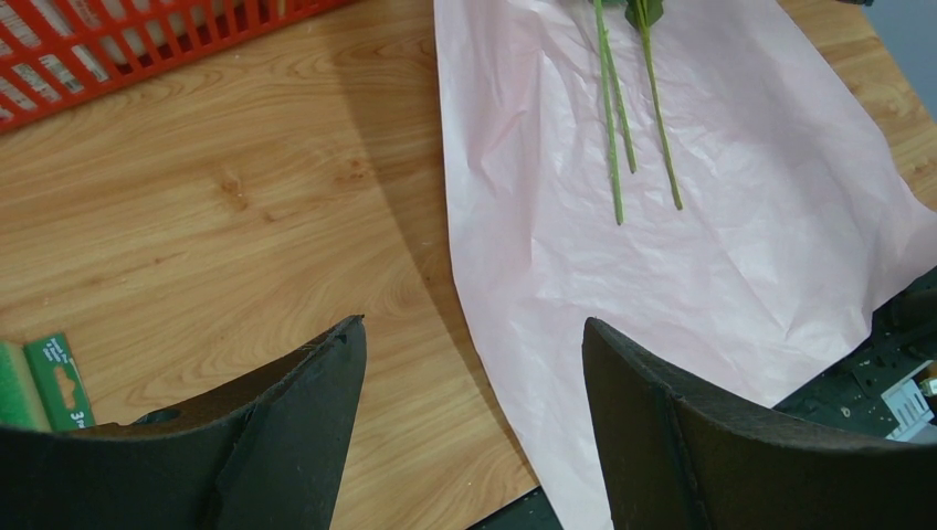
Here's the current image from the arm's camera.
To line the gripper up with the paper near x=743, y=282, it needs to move 9.6 inches right.
